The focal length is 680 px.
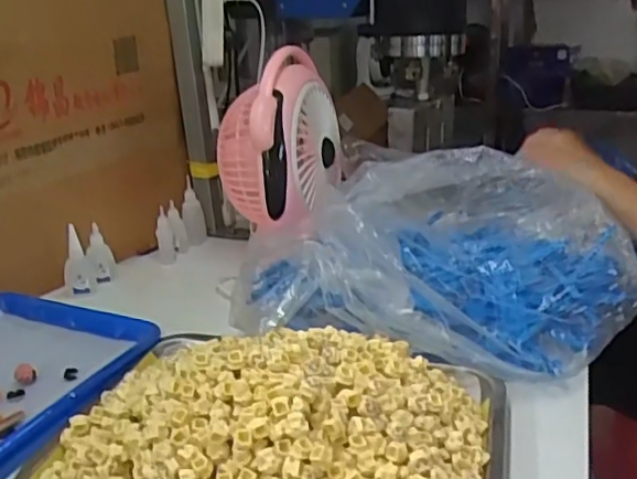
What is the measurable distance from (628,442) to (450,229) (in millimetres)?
855

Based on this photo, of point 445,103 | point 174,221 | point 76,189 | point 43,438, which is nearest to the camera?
point 43,438

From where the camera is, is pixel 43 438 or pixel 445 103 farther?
pixel 445 103

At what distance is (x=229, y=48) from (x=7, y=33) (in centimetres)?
30.2

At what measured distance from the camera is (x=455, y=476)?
1.595ft

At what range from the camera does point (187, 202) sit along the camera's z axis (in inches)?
40.50

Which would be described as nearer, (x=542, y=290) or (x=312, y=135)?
(x=542, y=290)

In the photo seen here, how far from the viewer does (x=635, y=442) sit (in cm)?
133.5

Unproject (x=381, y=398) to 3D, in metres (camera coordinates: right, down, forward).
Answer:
(0.047, 0.119, 0.510)

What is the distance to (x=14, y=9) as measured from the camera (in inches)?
30.09

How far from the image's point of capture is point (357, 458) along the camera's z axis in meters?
0.472

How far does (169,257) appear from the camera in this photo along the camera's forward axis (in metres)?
0.997

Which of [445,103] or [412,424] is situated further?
[445,103]

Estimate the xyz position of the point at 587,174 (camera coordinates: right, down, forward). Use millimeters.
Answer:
(321, -77, 813)

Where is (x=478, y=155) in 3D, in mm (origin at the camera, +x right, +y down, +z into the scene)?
(184, -97, 781)

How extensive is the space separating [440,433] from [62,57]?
0.648m

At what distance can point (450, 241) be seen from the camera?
0.760m

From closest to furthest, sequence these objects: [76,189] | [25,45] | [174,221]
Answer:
[25,45] → [76,189] → [174,221]

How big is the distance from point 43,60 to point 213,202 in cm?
34.1

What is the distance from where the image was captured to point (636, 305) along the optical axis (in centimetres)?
70.8

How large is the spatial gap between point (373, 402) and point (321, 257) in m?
0.165

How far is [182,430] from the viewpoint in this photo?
49.0cm

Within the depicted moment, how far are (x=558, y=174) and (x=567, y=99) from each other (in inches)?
82.55
